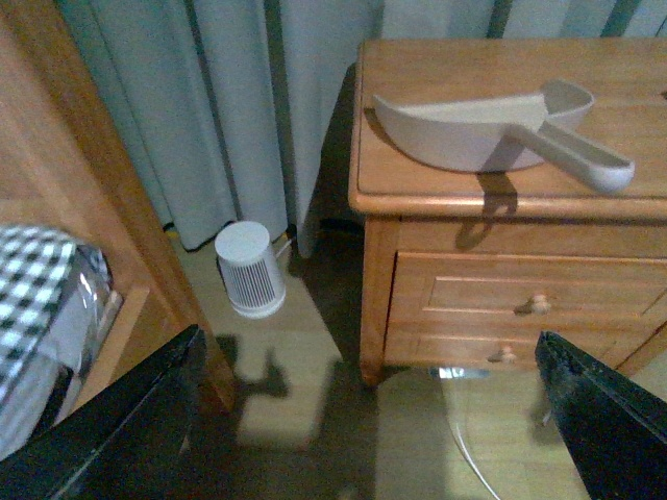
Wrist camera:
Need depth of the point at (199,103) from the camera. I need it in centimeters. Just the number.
81.3
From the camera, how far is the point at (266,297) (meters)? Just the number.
0.892
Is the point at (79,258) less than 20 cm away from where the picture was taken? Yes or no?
no
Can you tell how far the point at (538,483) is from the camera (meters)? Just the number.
0.667
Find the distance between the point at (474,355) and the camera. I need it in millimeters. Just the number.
659
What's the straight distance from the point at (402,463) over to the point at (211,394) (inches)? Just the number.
13.7
